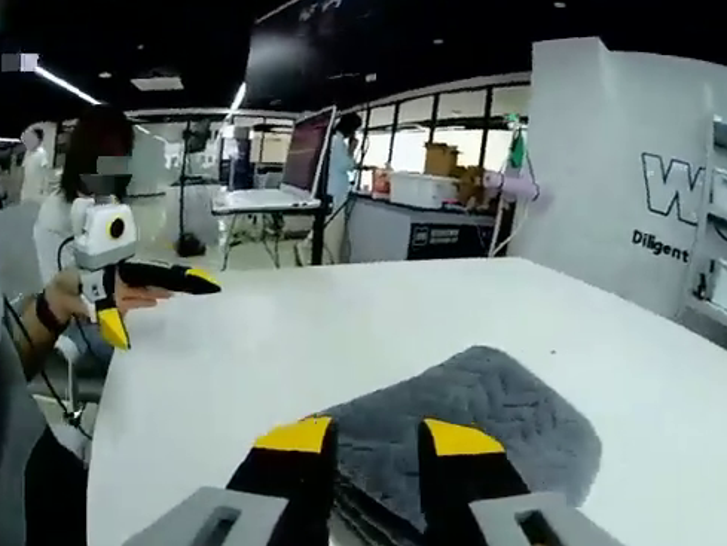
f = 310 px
> Give me the depth of pixel (541, 365). Measure in m.
0.391 m
> how far away is the towel at (495, 402) from the camera in this shot
Measure in m.
0.204 m
> Which one's further back, pixel (333, 267) or pixel (524, 265)?
Pixel (524, 265)
> Could you estimate how far pixel (393, 152) is from the camera, in m?
5.302 m
> how far away is pixel (342, 37) from the camera in this shot
Measure in m.
0.596 m
> Estimate the distance between the camera and pixel (381, 464). Measure in m.
0.158 m
> Can you tell how far pixel (434, 253) is from the camera, in m?
2.529 m
